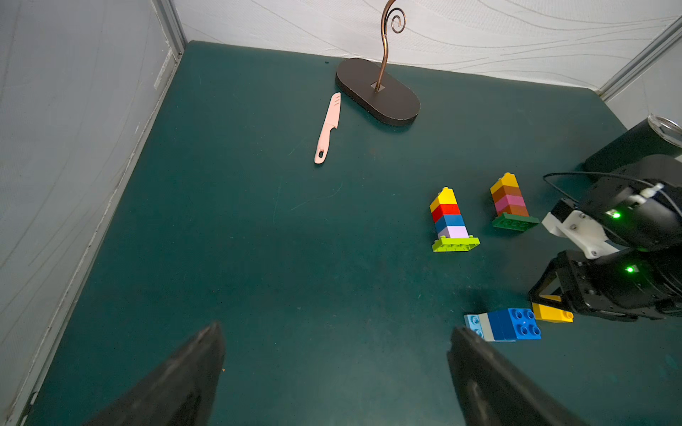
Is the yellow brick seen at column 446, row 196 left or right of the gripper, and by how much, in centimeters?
18.4 cm right
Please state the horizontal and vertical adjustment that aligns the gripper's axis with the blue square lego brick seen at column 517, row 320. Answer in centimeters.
22.0 cm right / 15.8 cm down
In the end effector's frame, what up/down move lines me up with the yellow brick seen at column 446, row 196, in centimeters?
7.8 cm down
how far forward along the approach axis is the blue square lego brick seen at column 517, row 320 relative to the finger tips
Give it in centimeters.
13.8 cm
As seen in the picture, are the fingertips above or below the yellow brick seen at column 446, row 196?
below
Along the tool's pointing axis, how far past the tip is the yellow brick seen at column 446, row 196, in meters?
0.304 m
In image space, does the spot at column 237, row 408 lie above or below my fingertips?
below
